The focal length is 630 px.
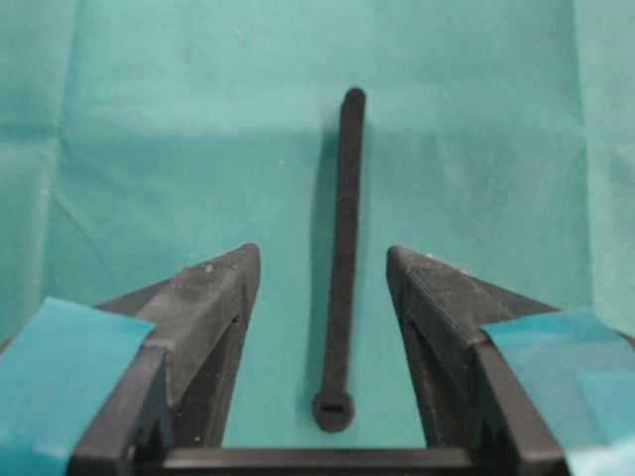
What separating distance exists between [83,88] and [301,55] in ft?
0.33

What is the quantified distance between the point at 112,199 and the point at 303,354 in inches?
4.17

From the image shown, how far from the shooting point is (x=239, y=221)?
26.8cm

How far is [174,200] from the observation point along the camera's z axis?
10.70 inches

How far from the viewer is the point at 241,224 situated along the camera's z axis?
0.27 m

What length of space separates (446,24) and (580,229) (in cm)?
10.8

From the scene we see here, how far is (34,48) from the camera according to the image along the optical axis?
0.960 ft

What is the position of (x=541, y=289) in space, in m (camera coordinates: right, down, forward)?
(0.096, 0.022, 0.258)

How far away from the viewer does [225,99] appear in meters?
0.28

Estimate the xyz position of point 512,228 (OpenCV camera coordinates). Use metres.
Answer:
(0.086, -0.002, 0.264)

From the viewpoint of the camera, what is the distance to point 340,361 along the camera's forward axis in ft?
0.82

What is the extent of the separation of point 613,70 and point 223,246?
18.8 cm

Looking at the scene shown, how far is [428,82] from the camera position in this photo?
0.28 m

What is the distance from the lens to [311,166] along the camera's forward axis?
272 millimetres

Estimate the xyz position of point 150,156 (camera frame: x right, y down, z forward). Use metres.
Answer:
(-0.069, -0.034, 0.277)

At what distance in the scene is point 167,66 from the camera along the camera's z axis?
285 mm

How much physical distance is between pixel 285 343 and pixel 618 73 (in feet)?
0.61

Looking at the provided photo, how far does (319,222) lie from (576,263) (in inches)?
4.23
